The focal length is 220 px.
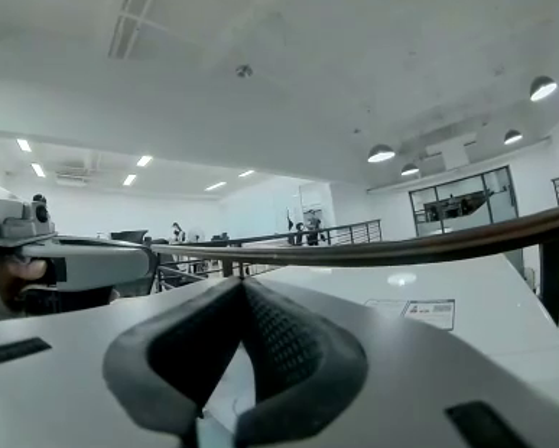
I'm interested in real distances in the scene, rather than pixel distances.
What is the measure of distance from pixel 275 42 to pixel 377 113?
3059mm

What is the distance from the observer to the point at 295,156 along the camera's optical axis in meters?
4.181

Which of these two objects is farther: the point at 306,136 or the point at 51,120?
the point at 306,136

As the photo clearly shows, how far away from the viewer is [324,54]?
266.4cm

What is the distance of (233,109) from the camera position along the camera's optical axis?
10.032 feet

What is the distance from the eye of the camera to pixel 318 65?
2.899m

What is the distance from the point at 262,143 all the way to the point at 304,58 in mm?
1578

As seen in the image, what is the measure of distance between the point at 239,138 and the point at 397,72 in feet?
10.344

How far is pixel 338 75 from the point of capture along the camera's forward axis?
10.408 feet

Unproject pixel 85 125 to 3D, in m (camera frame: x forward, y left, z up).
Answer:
(1.740, 2.220, 1.016)

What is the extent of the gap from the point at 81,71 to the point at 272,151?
10.450ft

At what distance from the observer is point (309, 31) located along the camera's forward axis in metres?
2.208

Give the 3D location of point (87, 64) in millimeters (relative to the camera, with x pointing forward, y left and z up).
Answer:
(1544, 2322, 1799)

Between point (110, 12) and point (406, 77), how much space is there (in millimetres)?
4770

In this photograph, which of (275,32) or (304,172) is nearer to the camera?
(275,32)

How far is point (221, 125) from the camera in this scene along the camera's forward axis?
9.787 ft

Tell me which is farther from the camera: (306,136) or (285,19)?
(306,136)

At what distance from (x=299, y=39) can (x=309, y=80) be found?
894 millimetres

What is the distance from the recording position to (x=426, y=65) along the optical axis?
2928 mm

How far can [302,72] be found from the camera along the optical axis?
118.63 inches

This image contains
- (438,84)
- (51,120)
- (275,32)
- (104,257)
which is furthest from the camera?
(438,84)

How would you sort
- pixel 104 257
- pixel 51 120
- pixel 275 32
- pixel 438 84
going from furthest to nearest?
pixel 438 84 → pixel 275 32 → pixel 51 120 → pixel 104 257

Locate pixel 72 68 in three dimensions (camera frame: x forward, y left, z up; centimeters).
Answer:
(144.3, 244.1, 168.8)
